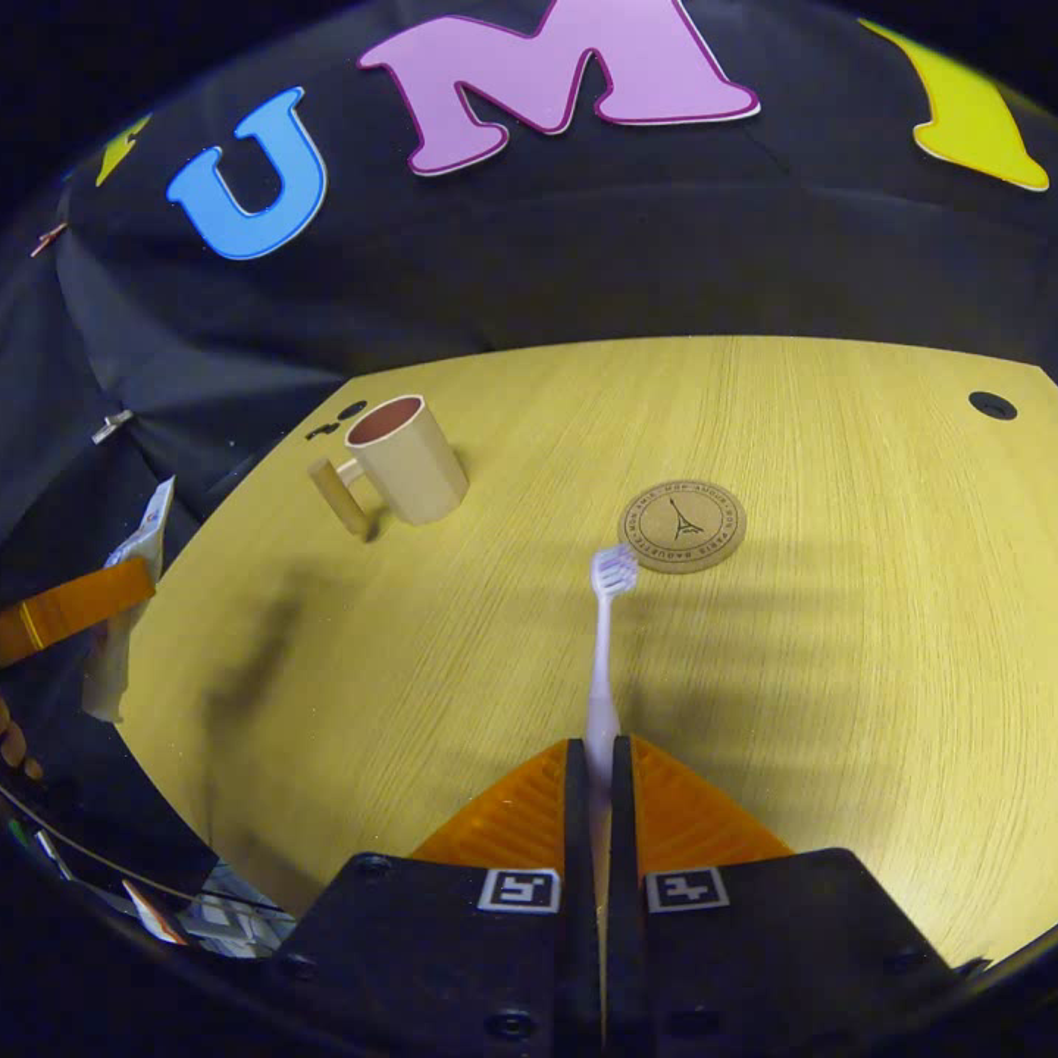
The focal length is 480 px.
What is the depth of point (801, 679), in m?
0.24
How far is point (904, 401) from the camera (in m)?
0.39
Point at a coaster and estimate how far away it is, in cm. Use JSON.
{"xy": [682, 525], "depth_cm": 34.3}
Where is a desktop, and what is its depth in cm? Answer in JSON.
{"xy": [886, 661], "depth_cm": 22.9}
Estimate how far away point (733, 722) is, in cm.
23.4
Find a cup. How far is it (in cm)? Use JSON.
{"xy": [404, 460], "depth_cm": 36.1}
